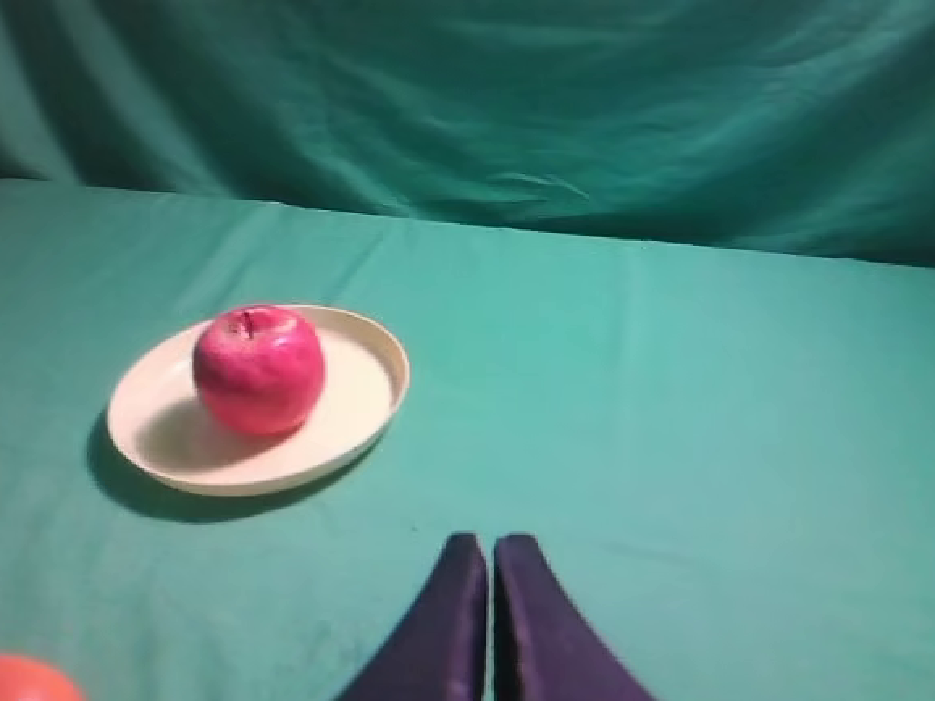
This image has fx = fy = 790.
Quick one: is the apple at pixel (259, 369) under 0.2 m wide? yes
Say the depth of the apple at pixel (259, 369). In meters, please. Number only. 0.458
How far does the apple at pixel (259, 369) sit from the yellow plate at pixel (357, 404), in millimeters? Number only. 83
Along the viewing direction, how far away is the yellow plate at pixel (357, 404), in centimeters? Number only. 52.3
